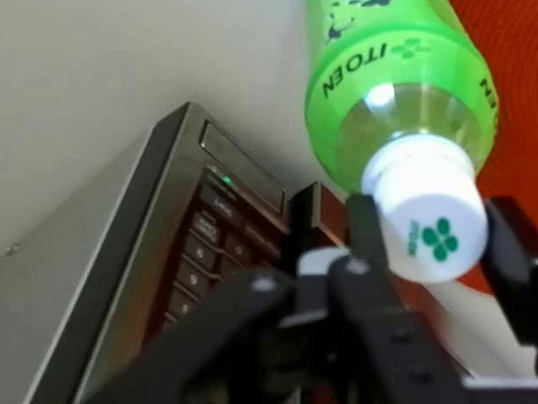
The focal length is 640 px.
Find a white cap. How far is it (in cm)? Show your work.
Position in the image: (419, 172)
Endpoints: (403, 137), (454, 278)
Size in pixels = sqrt((454 - 403)^2 + (278 - 137)^2) = 150 px
Physical size: about 4.1 cm
Distance = focal length * physical size / size in pixels = 640 * 4.1 / 150 = 17.5 cm
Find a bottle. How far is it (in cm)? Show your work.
Position in the image: (400, 94)
Endpoints: (305, 104), (497, 107)
Size in pixels = sqrt((497 - 305)^2 + (107 - 104)^2) = 192 px
Physical size: about 6.1 cm
Distance = focal length * physical size / size in pixels = 640 * 6.1 / 192 = 20.3 cm
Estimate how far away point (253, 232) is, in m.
0.34
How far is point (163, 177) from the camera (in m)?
0.30
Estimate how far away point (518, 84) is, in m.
0.37
